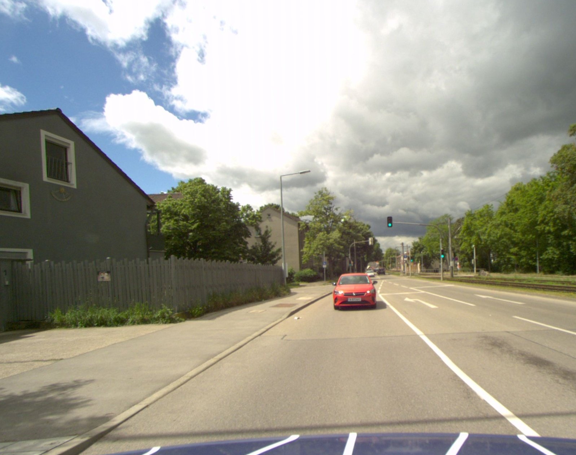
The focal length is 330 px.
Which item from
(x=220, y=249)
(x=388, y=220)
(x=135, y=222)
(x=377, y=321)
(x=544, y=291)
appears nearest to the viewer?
(x=377, y=321)

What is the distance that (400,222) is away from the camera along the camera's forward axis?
99.6 ft

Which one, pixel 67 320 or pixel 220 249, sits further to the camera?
pixel 220 249

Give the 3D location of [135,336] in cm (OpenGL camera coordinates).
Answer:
(-390, -296, -946)

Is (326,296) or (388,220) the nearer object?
(326,296)

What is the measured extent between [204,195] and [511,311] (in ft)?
116

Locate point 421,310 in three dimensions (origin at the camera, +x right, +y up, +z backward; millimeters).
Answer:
(5199, -3142, -11641)

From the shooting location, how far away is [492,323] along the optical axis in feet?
26.1

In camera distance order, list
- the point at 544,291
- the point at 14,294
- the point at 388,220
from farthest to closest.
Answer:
1. the point at 388,220
2. the point at 544,291
3. the point at 14,294

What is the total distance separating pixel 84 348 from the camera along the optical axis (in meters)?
8.52

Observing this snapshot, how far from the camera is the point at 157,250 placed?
21.7 metres

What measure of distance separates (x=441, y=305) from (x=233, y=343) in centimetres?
895

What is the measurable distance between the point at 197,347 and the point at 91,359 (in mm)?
1921

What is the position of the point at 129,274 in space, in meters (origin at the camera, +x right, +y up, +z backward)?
(-4.66, -1.51, -11.20)

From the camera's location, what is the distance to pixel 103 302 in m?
11.3

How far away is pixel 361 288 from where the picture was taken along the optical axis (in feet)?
43.2

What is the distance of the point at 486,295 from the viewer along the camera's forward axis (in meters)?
15.0

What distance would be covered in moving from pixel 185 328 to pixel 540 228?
38714mm

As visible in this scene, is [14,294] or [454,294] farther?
[454,294]

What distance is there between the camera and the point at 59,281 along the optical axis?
38.0 feet

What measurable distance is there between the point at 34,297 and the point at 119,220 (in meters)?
8.25

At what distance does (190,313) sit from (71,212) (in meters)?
9.02

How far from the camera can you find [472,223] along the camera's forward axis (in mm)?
54637
